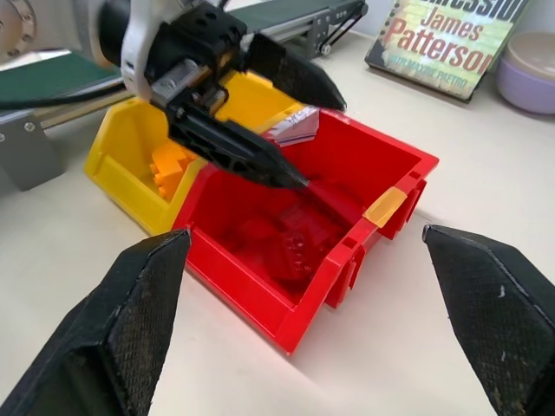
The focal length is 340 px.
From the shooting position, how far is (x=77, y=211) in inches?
11.96

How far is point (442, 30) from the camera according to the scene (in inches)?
19.29

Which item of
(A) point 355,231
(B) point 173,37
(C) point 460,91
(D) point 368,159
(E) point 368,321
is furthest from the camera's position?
(C) point 460,91

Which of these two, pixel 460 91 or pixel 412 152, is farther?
pixel 460 91

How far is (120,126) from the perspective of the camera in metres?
0.28

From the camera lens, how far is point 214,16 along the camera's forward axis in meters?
0.19

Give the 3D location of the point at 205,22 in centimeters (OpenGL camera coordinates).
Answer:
(-3.6, 10.0, -18.3)

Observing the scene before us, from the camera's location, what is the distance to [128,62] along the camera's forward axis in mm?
177

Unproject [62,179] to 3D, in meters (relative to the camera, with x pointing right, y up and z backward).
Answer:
(-0.205, 0.027, -0.331)

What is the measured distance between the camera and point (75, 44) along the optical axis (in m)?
0.20

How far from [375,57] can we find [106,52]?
45.7cm

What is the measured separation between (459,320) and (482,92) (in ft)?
1.86

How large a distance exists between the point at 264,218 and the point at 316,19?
400 mm

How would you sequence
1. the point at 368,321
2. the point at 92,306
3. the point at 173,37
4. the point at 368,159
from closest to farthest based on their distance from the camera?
the point at 92,306 < the point at 173,37 < the point at 368,321 < the point at 368,159

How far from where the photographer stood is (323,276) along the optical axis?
18.8 cm

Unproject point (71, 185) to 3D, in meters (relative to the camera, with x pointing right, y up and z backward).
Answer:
(-0.194, 0.021, -0.326)

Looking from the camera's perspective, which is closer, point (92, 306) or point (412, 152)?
point (92, 306)

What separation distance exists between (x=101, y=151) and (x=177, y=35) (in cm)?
15.0

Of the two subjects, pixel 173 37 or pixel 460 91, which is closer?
pixel 173 37

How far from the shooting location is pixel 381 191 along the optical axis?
0.29 metres

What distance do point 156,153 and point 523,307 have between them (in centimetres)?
29.6

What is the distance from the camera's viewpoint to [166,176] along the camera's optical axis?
28.9 centimetres

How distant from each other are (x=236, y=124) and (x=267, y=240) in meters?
0.12
